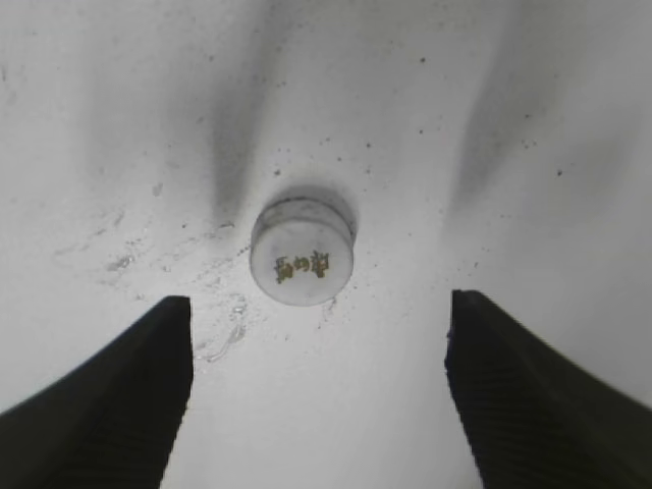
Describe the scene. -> A small, round, pale object with brownish-gold markings on its face sits on a whitish surface dotted with dark specks and smudges. Two dark gripper fingers reach in from the lower left and lower right. Soft shadows fall across the surface.
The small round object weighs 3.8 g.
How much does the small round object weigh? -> 3.8 g
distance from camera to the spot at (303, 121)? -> 12.8 cm
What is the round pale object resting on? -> A whitish, speckled surface
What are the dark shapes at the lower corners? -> Gripper fingers
